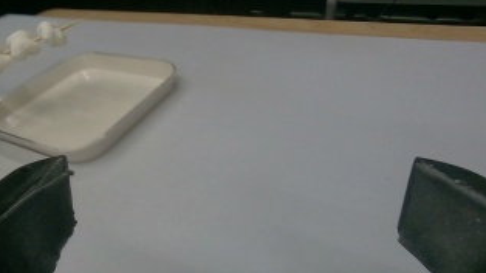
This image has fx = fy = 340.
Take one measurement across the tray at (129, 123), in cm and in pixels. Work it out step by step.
True size ≈ 15.6 cm
Edges: (17, 145), (158, 60)
Apparent size = √((158 - 17)² + (145 - 60)²) = 165 px
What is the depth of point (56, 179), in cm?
7.8
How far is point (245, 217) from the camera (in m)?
0.201
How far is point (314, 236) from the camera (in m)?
0.185
